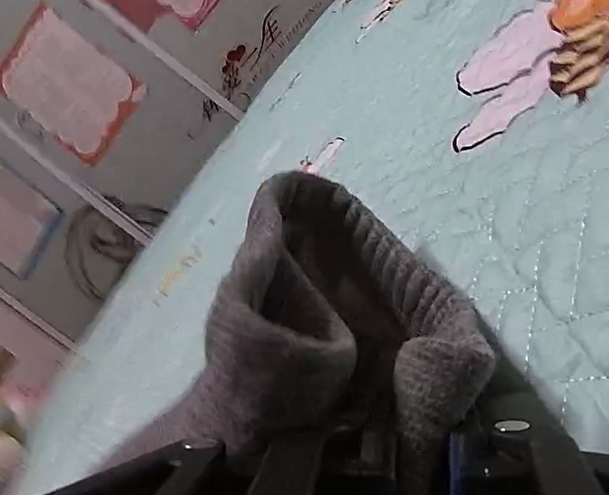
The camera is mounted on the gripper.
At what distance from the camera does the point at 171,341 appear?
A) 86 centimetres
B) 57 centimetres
B
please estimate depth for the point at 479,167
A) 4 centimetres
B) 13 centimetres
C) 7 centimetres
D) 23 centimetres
D
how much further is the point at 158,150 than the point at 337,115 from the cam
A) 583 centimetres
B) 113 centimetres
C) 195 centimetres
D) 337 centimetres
C
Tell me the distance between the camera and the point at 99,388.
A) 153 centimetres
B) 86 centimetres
B
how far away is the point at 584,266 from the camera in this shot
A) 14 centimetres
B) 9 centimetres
A
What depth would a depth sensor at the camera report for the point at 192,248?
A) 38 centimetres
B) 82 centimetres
B
